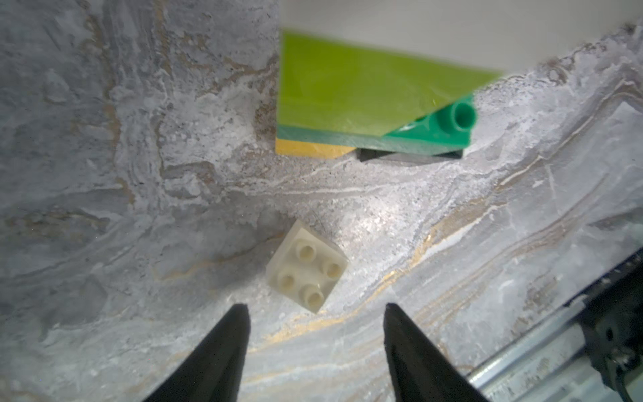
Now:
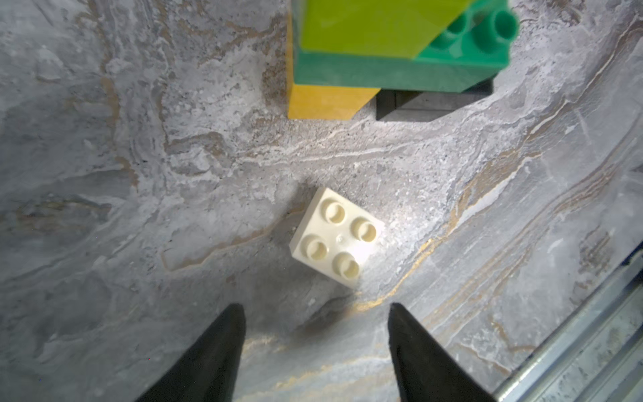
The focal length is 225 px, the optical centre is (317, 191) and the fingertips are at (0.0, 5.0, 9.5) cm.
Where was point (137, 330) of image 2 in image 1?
[129, 326]
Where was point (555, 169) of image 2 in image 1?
[517, 218]
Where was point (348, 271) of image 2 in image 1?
[311, 300]
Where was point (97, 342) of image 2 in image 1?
[94, 333]
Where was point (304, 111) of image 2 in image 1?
[290, 150]
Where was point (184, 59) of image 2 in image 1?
[182, 91]
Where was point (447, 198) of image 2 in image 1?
[414, 237]
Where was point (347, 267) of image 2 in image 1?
[311, 297]
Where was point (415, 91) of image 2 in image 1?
[388, 151]
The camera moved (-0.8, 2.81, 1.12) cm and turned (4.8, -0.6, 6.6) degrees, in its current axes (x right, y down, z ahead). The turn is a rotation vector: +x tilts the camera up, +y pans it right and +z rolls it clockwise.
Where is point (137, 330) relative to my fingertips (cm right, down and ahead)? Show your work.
In image 1: (129, 326)
Lens distortion: small
With the camera's turn undone = (129, 326) rotated by (-4.8, 0.6, -6.6) degrees = (140, 374)
Shift in y = 374 − 330 = 44 px
Pixels from centre = 374 − 191 = 183 px
Depth = (focal length × move down − pixels from centre × move ahead) / shift = (225 × 2.81 − 183 × 1.12) / 44 = (632.25 − 204.96) / 44 = 427.29 / 44 = 9.7 cm
Right of the camera ≈ -7.7 cm
Down from the camera ≈ 5.6 cm
From the fingertips = (right, down, depth) − fingertips = (-7.7, 5.6, 9.7) − (0.0, 5.0, 9.5) = (-7.7, 0.6, 0.2) cm
Between the fingers? no
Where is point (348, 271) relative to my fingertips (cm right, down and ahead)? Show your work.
In image 1: (311, 300)
Lens distortion: small
With the camera's turn undone = (311, 300) rotated by (-4.8, 0.6, -6.6) degrees = (327, 324)
Shift in y = 324 − 271 = 53 px
Pixels from centre = 324 − 191 = 133 px
Depth = (focal length × move down − pixels from centre × move ahead) / shift = (225 × 2.81 − 133 × 1.12) / 53 = (632.25 − 148.96) / 53 = 483.29 / 53 = 9.1 cm
Right of the camera ≈ 1.3 cm
Down from the camera ≈ 3.0 cm
From the fingertips = (right, down, depth) − fingertips = (1.3, 3.0, 9.1) − (0.0, 5.0, 9.5) = (1.3, -2.0, -0.4) cm
Between the fingers? no
